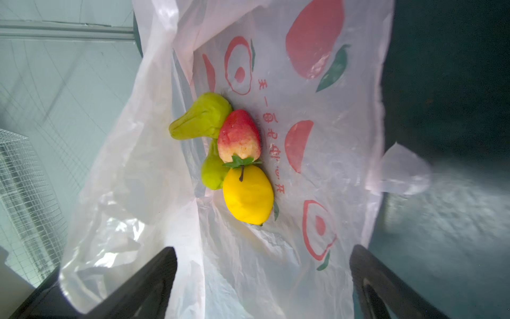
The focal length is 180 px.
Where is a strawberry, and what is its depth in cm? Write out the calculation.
Pixel: (239, 135)
Edges: (235, 110), (240, 157)
Apparent size = √((240 - 235)² + (157 - 110)²) = 47 px
Physical size ≈ 6.0 cm
Depth = focal length × physical size / apparent size = 180 × 6.0 / 47 = 23.0 cm
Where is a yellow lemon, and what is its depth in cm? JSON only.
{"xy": [247, 194], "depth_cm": 23.4}
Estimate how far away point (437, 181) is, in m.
0.116
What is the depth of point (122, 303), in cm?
6.2
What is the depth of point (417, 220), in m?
0.132
